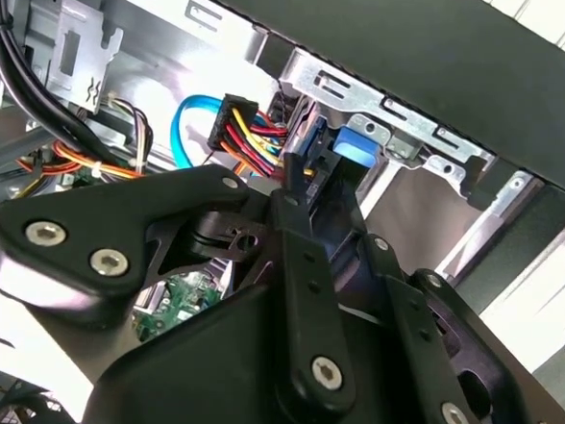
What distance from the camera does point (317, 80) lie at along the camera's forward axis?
0.416ft

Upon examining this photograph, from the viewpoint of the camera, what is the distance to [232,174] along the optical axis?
113 millimetres

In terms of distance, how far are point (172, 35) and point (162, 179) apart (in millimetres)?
224

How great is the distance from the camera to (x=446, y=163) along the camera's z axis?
14.7 cm

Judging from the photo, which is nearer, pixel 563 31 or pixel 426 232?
pixel 426 232

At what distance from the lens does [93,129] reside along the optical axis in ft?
0.991

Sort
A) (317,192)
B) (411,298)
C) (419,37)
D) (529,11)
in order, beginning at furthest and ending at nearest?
(529,11)
(317,192)
(419,37)
(411,298)

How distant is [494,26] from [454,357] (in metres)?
0.097

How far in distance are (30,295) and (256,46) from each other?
9.6 cm

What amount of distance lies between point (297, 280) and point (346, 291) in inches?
1.54

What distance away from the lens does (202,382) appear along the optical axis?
0.061 meters

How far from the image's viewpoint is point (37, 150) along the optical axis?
0.910ft

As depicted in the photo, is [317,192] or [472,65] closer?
[472,65]

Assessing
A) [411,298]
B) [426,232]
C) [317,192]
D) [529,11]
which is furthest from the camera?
[529,11]

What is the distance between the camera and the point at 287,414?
0.061m

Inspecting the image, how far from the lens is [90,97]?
24.4 centimetres

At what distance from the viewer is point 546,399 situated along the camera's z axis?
0.275 feet

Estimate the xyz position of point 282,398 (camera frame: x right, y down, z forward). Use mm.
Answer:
(0, 31, 62)

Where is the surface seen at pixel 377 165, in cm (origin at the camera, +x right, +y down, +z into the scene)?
(3.9, -1.9, 15.7)

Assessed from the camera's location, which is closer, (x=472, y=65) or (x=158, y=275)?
(x=158, y=275)

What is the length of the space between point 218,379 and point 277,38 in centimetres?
10.2

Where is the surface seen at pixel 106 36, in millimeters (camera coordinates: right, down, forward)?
(-106, -106, 228)

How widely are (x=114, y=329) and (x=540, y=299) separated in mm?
419
